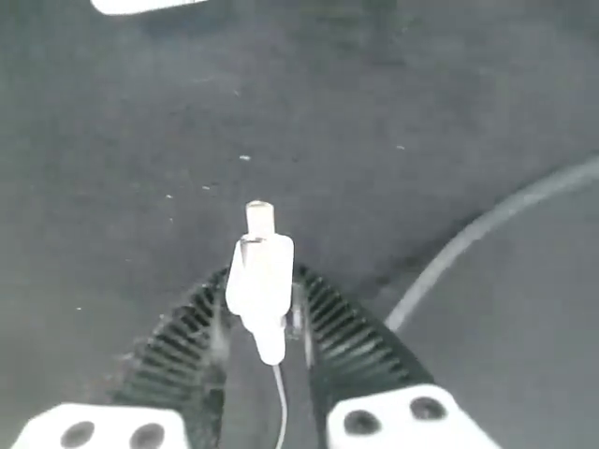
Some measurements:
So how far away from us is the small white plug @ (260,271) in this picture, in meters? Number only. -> 0.114
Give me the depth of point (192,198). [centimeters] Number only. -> 15.0
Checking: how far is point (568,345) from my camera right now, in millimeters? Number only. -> 185
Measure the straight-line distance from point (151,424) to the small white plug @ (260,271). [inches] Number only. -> 1.9
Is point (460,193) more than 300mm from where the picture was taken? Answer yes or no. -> no
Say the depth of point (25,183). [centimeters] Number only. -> 14.6
